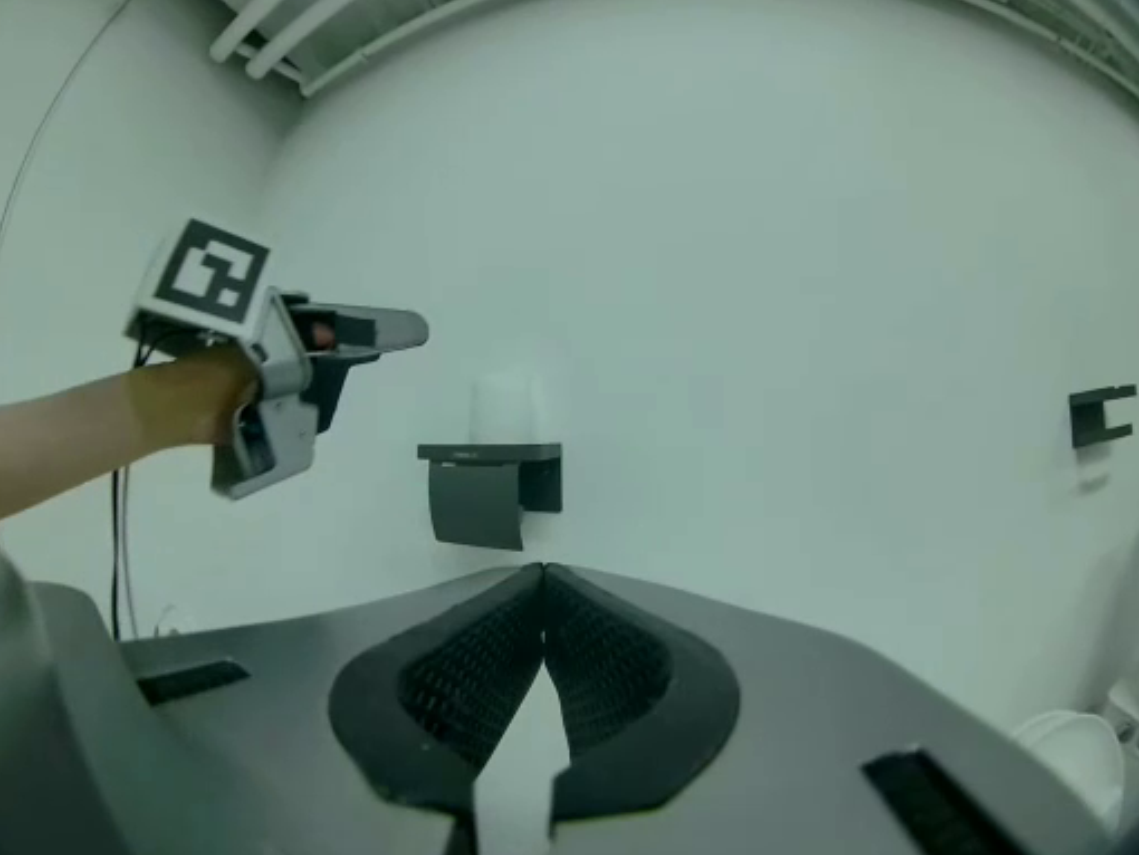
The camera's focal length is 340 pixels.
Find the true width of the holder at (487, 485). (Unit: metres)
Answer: 0.124 metres
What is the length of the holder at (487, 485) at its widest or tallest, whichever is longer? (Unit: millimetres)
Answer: It comes to about 174 millimetres.
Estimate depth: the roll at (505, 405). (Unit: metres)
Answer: Depth: 0.450 metres.
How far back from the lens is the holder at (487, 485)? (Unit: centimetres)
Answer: Somewhere near 38.6 centimetres.
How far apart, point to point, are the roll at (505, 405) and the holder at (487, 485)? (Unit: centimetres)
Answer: Roughly 11.5 centimetres.
